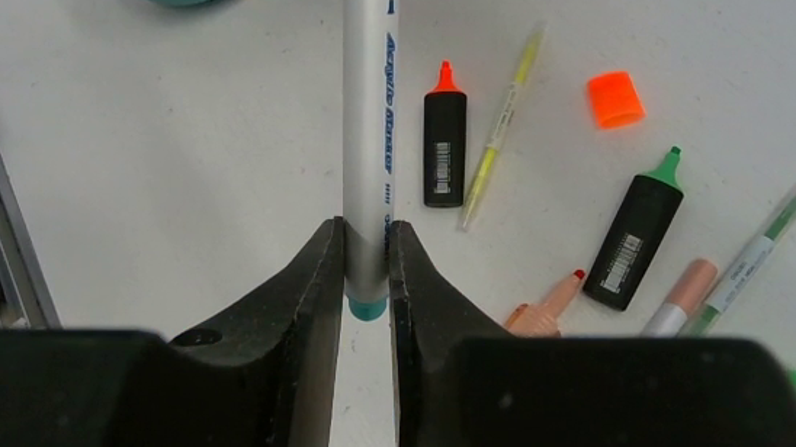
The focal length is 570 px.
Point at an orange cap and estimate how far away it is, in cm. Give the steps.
Pixel: (616, 106)
Edge pixels: (607, 73), (622, 125)
Size in pixels = sqrt((622 - 607)**2 + (125 - 73)**2) = 54 px
Real size ~ 3.3 cm
Depth = focal length * real size / size in pixels = 570 * 3.3 / 54 = 34.8 cm
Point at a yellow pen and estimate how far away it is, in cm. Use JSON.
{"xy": [532, 47], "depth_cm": 37.7}
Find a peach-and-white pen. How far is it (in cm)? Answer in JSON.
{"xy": [697, 280], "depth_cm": 29.3}
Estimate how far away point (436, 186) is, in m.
0.342
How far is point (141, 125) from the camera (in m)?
0.428
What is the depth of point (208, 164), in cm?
39.9
